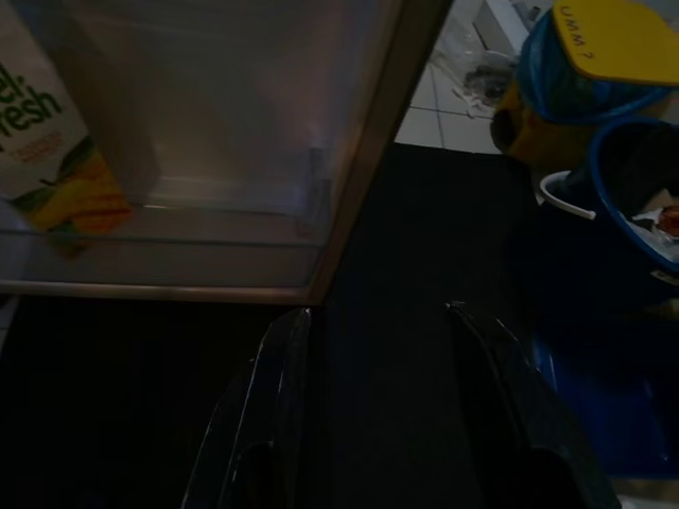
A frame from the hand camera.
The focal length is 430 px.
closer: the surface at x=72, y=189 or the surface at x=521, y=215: surface at x=72, y=189
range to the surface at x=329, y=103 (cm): 37.1
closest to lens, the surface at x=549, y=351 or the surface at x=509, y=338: surface at x=509, y=338
